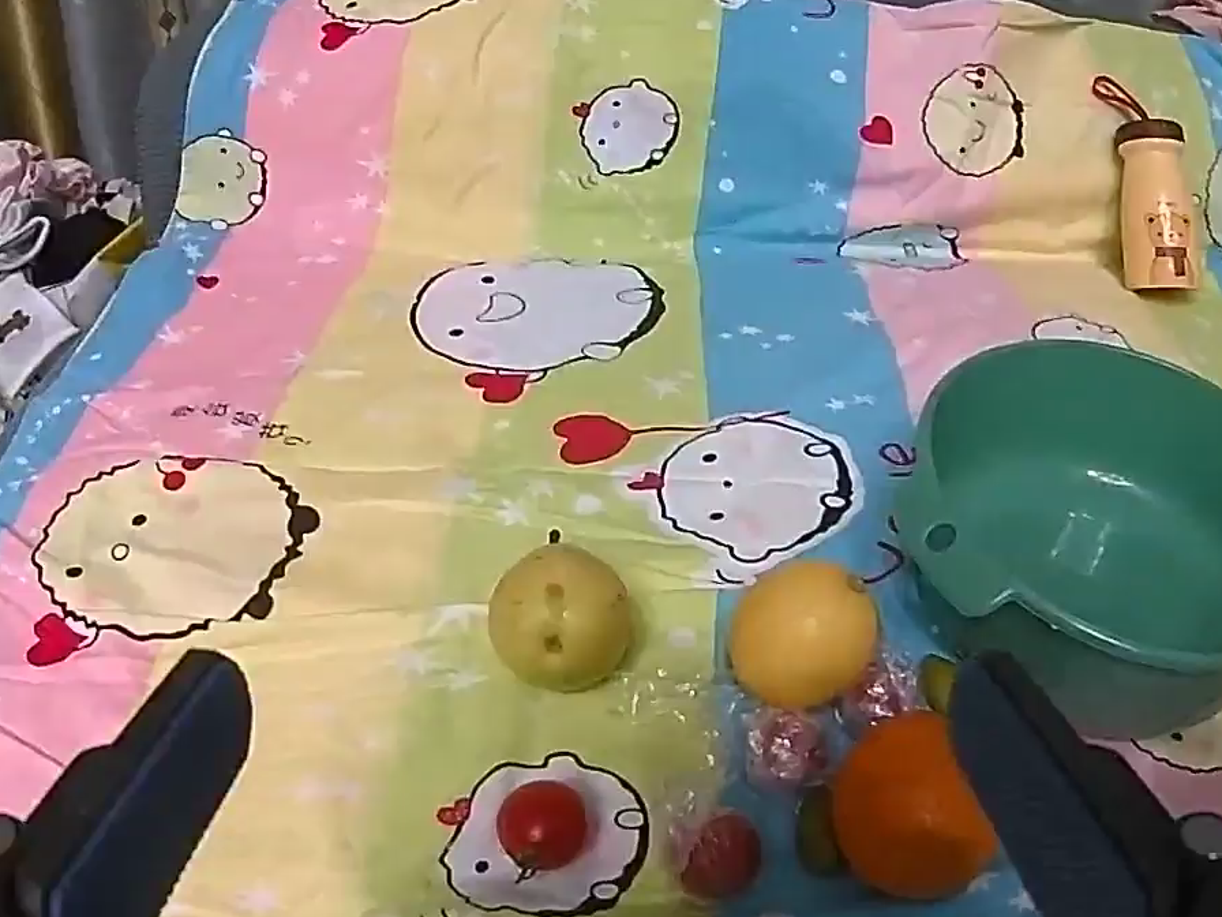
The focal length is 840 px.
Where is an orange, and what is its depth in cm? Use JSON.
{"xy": [914, 835], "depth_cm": 22.2}
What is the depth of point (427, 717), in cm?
31.1
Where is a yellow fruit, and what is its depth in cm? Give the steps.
Location: (808, 625)
Edge pixels: (732, 669), (870, 600)
Apparent span = sqrt((870 - 732)^2 + (669 - 600)^2) = 154 px
Real span: about 5.5 cm
Depth = focal length * real span / apparent span = 840 * 5.5 / 154 = 30.0 cm
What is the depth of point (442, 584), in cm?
36.7
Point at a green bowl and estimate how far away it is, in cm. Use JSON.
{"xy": [1095, 515], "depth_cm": 38.0}
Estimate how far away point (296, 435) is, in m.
0.45
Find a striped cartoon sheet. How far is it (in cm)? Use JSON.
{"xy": [625, 262], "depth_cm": 61.9}
